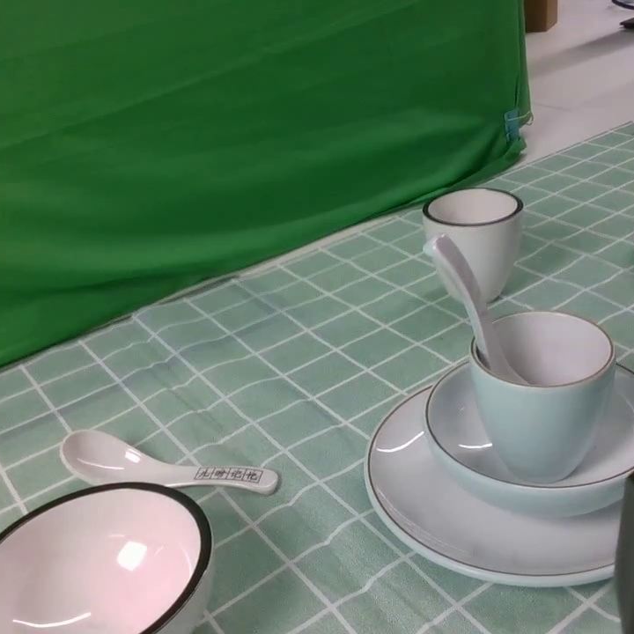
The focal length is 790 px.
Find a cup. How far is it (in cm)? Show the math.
Location: (542, 415)
Edge pixels: (475, 398), (609, 398)
Apparent size = 609 - 475 = 134 px
Real size ~ 6.7 cm
Depth = focal length * real size / apparent size = 790 * 6.7 / 134 = 39.5 cm
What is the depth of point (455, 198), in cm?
63.9
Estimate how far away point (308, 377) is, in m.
0.570
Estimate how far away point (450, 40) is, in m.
0.807
